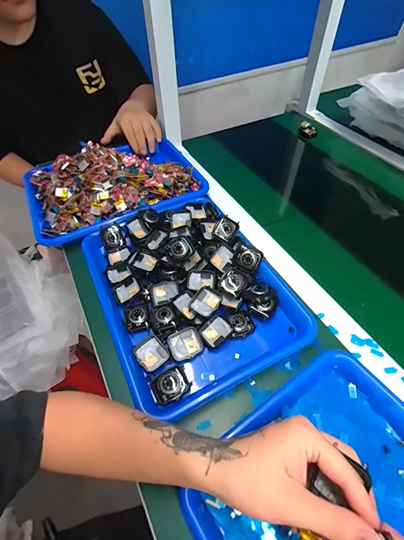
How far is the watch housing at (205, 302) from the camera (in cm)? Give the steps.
Edges: (214, 291), (197, 314)
True span ≈ 4.2 cm
Span in pixels = √((214 - 197)² + (314 - 291)²) = 29 px
Focal length ≈ 280 px
Distance = focal length × true span / span in pixels = 280 × 4.2 / 29 = 40.6 cm
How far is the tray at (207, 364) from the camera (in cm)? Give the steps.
Edges: (106, 323), (316, 324)
True span ≈ 32.6 cm
Span in pixels = √((316 - 106)² + (324 - 323)²) = 210 px
Distance = focal length × true span / span in pixels = 280 × 32.6 / 210 = 43.5 cm
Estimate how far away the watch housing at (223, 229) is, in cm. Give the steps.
Edges: (231, 219), (218, 239)
True span ≈ 4.0 cm
Span in pixels = √((231 - 218)² + (239 - 219)²) = 24 px
Distance = focal length × true span / span in pixels = 280 × 4.0 / 24 = 46.7 cm
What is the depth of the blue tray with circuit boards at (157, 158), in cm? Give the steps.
Edges: (32, 234), (201, 174)
True span ≈ 36.8 cm
Span in pixels = √((201 - 32)² + (234 - 174)²) = 179 px
Distance = focal length × true span / span in pixels = 280 × 36.8 / 179 = 57.6 cm
